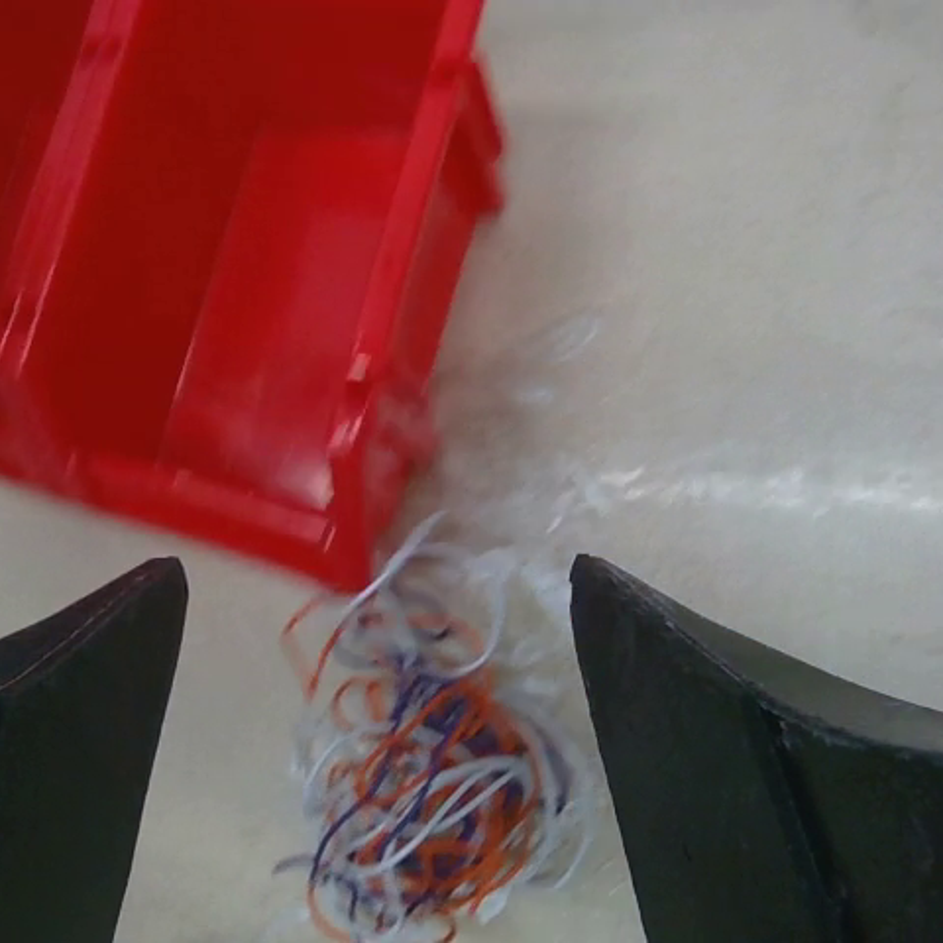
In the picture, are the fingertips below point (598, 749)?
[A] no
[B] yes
[A]
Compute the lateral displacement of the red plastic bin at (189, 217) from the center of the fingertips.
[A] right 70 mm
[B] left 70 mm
[B]
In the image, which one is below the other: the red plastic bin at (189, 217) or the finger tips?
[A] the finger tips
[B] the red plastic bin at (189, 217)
[A]
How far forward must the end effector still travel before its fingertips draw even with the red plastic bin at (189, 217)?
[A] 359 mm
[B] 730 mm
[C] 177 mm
[C]
